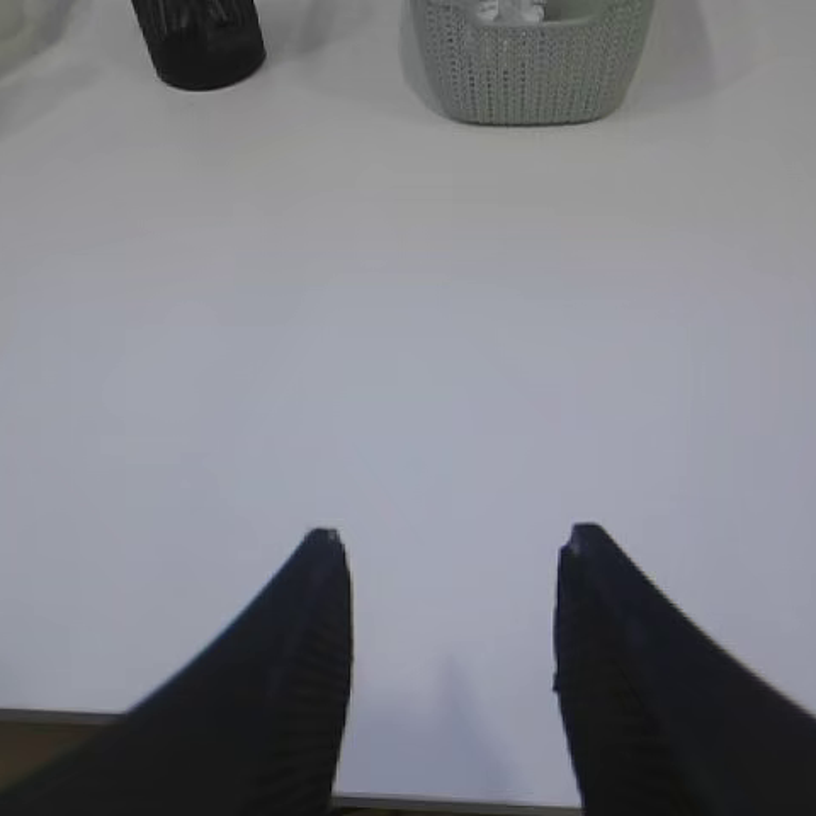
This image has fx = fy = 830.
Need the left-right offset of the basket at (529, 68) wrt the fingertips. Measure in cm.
right by 5.7 cm
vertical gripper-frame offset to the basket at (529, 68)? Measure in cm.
up by 3.3 cm
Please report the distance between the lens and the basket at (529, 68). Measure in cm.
49.9 cm
